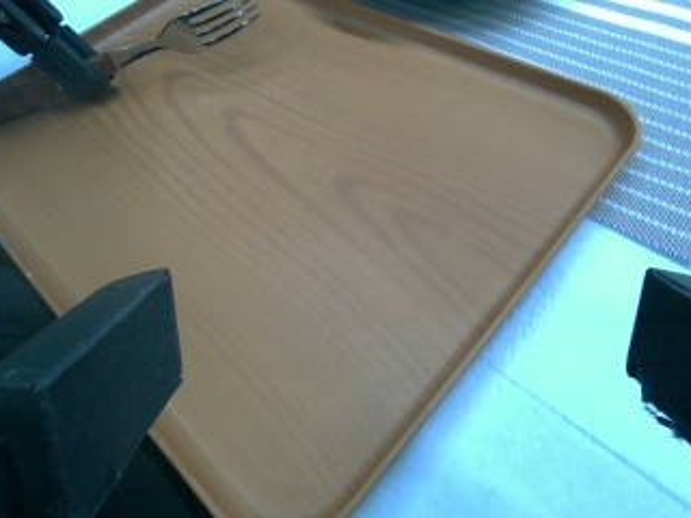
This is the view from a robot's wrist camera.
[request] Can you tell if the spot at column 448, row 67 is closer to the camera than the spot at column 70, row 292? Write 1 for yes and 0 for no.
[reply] 0
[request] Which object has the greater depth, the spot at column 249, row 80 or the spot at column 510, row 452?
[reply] spot at column 249, row 80
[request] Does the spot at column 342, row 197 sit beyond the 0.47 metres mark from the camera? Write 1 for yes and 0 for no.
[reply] 0
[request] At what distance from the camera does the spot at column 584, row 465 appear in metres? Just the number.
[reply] 0.16
